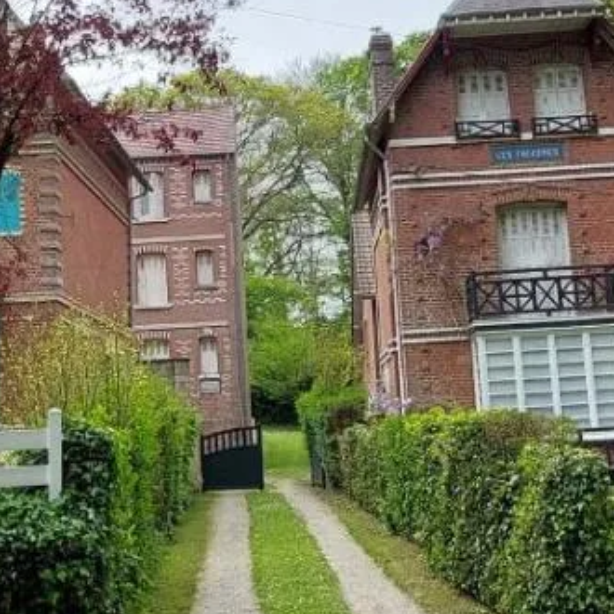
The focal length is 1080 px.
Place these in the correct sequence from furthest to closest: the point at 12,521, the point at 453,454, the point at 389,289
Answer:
the point at 389,289, the point at 453,454, the point at 12,521

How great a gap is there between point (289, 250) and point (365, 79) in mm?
7981

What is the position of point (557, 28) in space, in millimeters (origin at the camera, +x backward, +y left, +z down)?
(-21614, -5050, -5617)

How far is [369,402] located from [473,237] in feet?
17.8

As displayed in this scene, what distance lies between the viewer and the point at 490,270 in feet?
70.9

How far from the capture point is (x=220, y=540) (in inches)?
626

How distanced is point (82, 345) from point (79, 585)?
647 centimetres

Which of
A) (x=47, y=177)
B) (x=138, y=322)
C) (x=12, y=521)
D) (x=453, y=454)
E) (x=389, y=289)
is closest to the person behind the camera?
(x=12, y=521)

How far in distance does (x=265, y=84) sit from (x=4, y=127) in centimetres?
3468

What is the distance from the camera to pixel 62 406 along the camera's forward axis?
11698 mm

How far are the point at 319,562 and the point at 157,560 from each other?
191 cm

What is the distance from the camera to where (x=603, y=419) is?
20.9 m

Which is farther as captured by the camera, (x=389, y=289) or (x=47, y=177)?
(x=389, y=289)

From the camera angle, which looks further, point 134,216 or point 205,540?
point 134,216

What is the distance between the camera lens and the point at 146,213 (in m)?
37.0

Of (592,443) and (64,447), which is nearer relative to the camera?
(64,447)

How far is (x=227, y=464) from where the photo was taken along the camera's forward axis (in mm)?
26755

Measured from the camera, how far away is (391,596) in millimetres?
10683

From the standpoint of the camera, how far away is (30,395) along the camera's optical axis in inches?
490

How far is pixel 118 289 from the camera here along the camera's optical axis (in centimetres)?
2647

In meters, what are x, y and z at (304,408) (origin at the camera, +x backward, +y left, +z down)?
(-29.63, 0.09, 2.74)

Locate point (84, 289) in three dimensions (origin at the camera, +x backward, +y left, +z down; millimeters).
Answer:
(-22463, 4658, -373)

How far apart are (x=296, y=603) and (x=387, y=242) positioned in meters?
14.1
